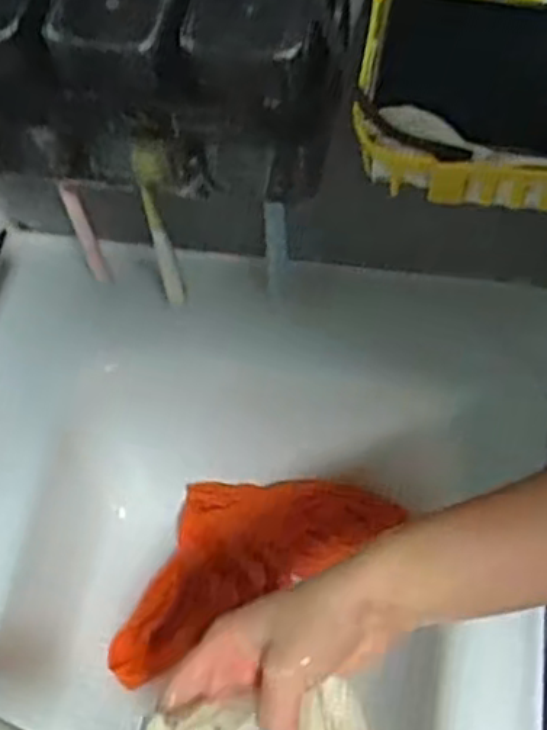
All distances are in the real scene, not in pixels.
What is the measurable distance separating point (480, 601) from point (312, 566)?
29.2cm

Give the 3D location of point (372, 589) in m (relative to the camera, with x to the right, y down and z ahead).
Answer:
(0.048, 0.110, 0.444)

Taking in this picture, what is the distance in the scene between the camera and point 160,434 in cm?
77.5

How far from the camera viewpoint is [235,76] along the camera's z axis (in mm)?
458

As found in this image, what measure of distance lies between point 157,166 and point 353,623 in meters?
0.275

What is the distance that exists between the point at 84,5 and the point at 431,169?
201 mm

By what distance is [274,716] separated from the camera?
0.438 metres

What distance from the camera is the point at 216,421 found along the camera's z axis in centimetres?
77.7

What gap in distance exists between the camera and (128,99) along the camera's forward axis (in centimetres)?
48.3

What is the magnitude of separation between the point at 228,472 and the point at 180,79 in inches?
15.75

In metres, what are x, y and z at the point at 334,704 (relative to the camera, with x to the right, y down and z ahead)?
(0.032, 0.179, 0.473)

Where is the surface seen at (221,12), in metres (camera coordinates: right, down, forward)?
(-0.026, -0.172, 0.458)

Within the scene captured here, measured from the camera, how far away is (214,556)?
71.7 centimetres

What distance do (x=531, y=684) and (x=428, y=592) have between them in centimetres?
16.6

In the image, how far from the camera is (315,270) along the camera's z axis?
773 mm

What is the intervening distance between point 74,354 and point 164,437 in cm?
10.4

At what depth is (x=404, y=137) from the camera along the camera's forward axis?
19.73 inches

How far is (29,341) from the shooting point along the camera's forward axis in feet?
2.394
